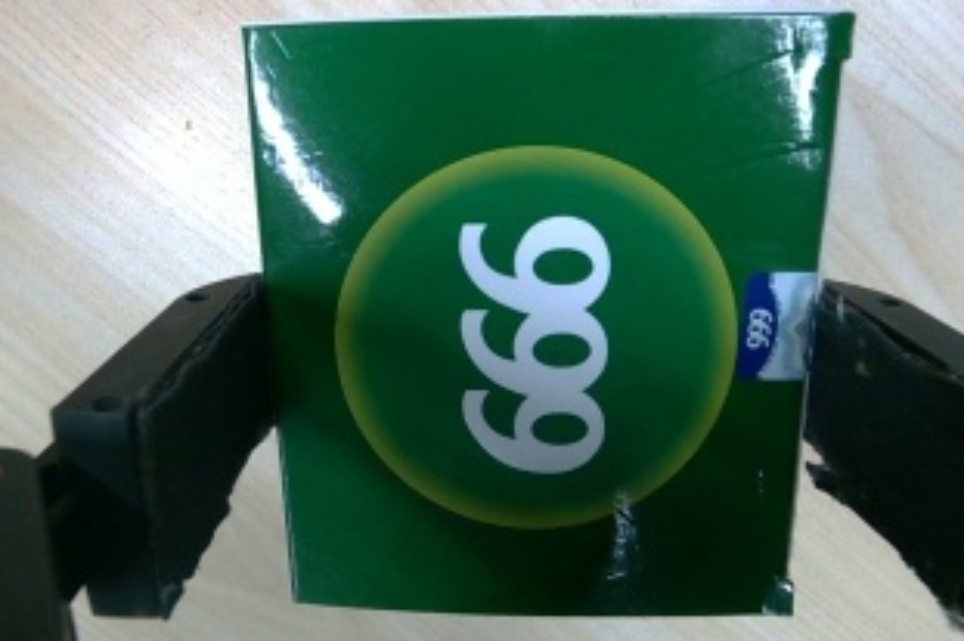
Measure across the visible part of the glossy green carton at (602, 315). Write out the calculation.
Actual size: about 6.4 cm
Edge pixels: (271, 315), (807, 315)
Size in pixels = 807 - 271 = 536 px
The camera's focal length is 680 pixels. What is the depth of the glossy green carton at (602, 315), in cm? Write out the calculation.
Depth = focal length * actual size / size in pixels = 680 * 6.4 / 536 = 8.1 cm
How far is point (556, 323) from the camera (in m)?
0.08
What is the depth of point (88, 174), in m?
0.17
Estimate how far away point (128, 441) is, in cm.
6.2
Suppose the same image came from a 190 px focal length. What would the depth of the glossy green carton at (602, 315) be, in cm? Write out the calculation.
Depth = focal length * actual size / size in pixels = 190 * 6.4 / 536 = 2.3 cm
